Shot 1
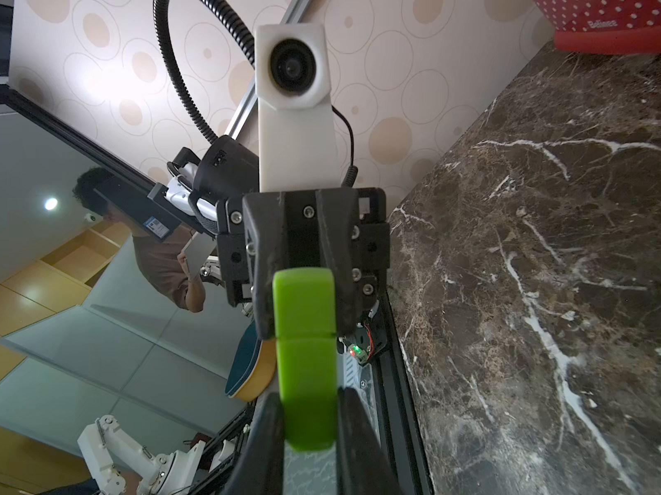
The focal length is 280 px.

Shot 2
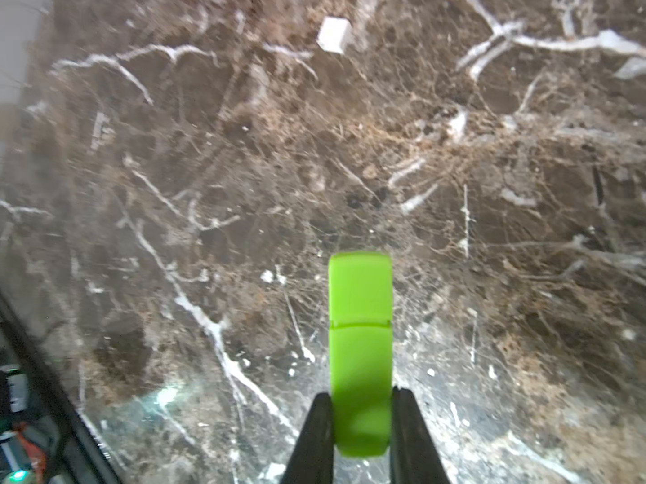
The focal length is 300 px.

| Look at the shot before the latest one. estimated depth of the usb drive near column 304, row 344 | 8 cm |
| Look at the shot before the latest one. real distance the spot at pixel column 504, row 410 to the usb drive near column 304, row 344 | 28 cm |
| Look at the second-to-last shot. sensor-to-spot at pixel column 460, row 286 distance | 40 cm |
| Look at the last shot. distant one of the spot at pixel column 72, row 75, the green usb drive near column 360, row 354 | the spot at pixel column 72, row 75 |
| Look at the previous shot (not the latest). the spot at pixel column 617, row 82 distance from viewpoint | 37 cm |
